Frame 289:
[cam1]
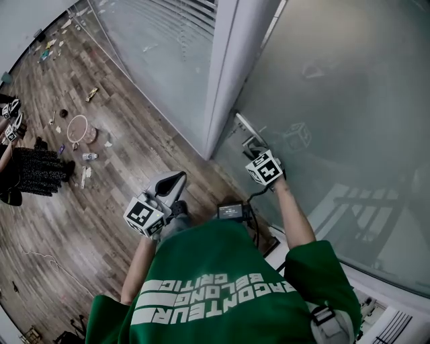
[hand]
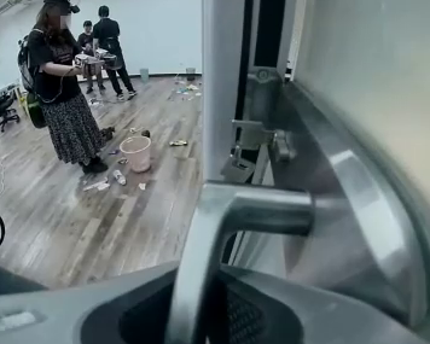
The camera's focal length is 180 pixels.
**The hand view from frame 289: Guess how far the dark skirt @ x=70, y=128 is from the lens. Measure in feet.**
4.1

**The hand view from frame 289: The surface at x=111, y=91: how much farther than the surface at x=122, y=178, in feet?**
5.2

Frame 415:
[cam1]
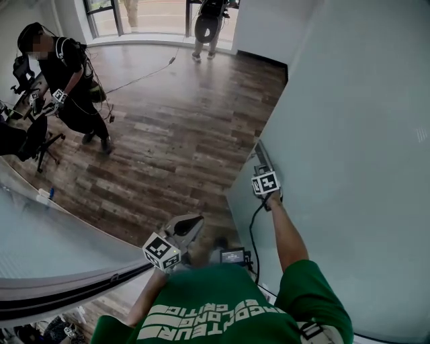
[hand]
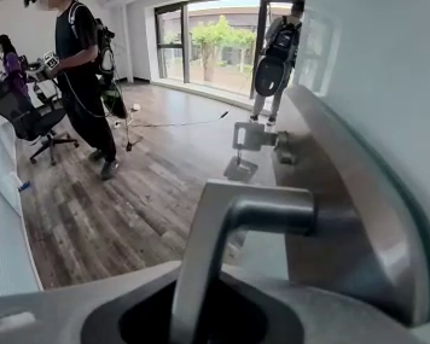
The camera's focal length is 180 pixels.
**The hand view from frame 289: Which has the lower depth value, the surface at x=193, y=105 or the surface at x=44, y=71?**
surface at x=44, y=71

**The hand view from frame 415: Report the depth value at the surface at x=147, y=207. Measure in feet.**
4.0

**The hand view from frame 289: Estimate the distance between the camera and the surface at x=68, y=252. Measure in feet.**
3.2

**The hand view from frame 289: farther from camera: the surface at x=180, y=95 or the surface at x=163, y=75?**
surface at x=163, y=75

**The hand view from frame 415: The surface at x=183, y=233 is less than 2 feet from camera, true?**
No.

